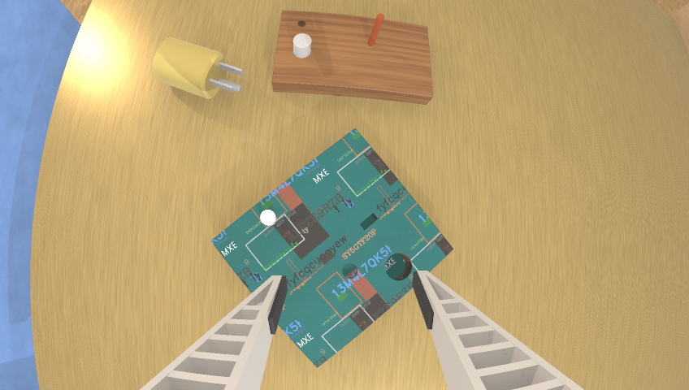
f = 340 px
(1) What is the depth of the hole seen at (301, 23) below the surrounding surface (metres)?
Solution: Around 0.006 meters
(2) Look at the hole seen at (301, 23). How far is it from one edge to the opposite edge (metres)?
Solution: Around 0.006 meters
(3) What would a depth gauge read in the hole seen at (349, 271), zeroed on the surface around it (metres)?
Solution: Around 0.003 meters
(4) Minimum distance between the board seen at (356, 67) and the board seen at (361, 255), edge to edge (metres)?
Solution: Around 0.029 meters
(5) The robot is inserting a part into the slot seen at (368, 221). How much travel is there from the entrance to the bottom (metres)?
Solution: Around 0.007 meters
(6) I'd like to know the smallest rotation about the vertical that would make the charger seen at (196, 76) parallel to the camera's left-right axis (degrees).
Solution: Around 21°
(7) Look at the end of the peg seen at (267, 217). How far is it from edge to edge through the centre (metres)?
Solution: Around 0.008 meters
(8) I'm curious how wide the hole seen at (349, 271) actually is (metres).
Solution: Around 0.009 meters
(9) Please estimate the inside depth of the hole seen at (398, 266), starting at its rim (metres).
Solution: Around 0.013 meters
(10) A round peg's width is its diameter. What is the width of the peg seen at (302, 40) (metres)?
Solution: Around 0.012 meters
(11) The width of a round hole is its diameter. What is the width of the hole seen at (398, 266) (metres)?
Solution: Around 0.016 meters
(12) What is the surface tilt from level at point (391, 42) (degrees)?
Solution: Around 0°
